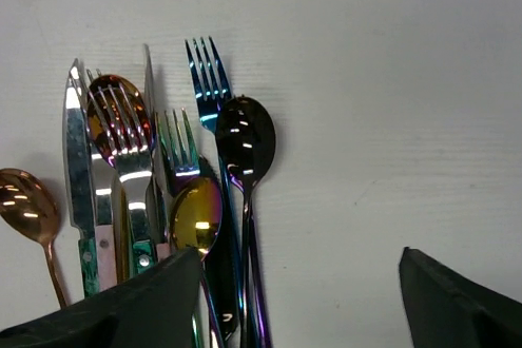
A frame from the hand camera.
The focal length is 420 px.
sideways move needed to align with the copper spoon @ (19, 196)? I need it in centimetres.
Left 17.8cm
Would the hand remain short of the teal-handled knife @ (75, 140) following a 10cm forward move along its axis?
Yes
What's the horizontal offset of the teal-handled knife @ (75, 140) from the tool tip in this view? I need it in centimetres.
Left 15.2cm
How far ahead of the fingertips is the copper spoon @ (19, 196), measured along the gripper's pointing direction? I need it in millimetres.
90mm
